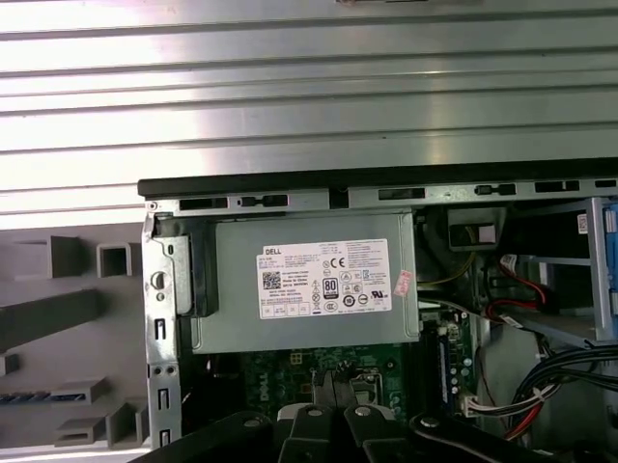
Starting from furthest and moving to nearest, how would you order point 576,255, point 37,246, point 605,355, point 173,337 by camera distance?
point 37,246 > point 605,355 > point 576,255 > point 173,337

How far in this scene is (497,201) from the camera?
21.9 centimetres

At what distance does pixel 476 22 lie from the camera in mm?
393

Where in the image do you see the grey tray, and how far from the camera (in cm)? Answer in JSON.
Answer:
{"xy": [117, 329], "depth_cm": 37.0}

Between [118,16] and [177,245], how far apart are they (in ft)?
1.022

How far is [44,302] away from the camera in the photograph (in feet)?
0.970

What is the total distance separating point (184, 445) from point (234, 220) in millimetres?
149

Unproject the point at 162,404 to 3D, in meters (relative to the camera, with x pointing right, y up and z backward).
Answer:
(-0.079, -0.091, -0.207)

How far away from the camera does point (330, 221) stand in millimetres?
225

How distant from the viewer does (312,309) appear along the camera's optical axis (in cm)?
22.4

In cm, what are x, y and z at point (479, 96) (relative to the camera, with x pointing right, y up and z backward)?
(17.7, 14.4, -39.1)

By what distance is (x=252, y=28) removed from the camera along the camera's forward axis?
0.388m

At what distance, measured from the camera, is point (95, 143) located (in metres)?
0.381

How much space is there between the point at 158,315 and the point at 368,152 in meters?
0.263

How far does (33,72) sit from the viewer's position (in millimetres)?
382

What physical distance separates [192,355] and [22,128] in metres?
0.323

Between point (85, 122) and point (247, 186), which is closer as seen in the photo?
point (247, 186)

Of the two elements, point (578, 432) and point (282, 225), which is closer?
point (282, 225)

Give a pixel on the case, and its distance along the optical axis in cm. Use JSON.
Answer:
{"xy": [150, 290], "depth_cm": 20.9}
